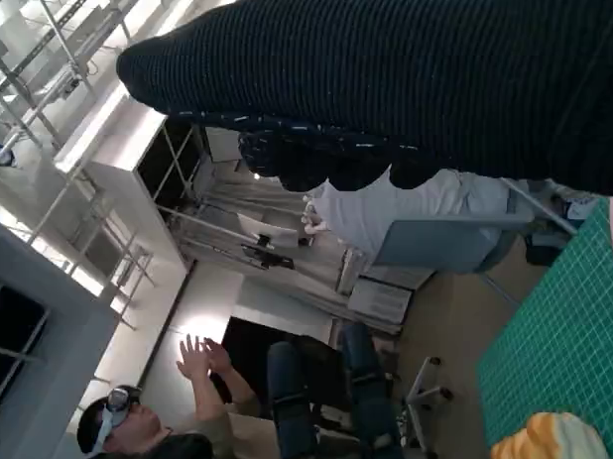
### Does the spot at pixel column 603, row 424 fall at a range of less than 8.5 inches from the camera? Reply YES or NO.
NO

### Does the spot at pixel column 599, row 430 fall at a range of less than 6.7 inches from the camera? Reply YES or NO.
NO

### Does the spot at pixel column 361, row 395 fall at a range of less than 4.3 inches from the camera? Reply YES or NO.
NO

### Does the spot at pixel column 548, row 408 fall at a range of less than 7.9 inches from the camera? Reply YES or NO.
NO

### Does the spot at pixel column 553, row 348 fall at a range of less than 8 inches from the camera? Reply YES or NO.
NO

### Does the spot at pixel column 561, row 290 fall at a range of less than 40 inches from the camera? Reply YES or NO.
YES

